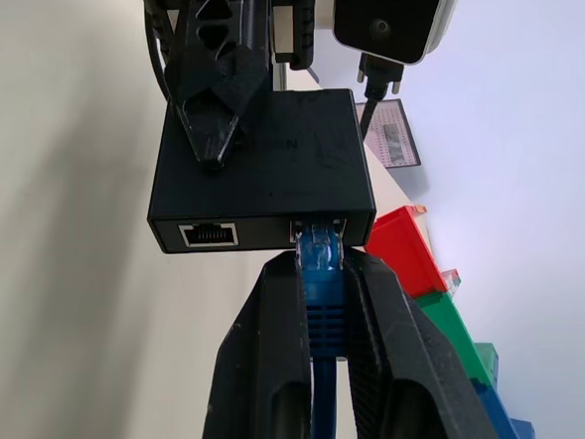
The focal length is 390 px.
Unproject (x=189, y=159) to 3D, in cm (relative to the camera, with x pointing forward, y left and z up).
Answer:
(9.9, 2.6, 1.5)

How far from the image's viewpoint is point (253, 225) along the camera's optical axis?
97 mm

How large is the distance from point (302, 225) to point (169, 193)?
0.109 feet

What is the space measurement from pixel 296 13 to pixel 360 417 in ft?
0.429

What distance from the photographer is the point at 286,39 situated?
149 millimetres

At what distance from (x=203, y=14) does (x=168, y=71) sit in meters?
0.021

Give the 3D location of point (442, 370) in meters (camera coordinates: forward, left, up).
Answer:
(0.062, -0.024, -0.024)

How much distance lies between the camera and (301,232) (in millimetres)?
95

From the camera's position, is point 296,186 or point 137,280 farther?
point 137,280

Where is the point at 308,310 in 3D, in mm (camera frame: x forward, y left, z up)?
(83, -3, -19)

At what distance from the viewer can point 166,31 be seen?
0.134m

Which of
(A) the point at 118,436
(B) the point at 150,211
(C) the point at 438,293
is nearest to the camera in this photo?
(B) the point at 150,211

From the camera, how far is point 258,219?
0.314 ft

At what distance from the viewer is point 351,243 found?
0.098 metres

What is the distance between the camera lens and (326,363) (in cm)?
8.0

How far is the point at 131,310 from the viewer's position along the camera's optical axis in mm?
200

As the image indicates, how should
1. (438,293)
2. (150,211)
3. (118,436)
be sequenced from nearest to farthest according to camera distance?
1. (150,211)
2. (118,436)
3. (438,293)

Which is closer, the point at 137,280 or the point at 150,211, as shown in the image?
the point at 150,211

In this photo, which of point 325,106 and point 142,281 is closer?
point 325,106

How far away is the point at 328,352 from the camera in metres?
0.078

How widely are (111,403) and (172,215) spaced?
0.127 meters

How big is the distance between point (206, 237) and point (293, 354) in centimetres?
4.7

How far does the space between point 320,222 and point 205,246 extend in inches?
1.22
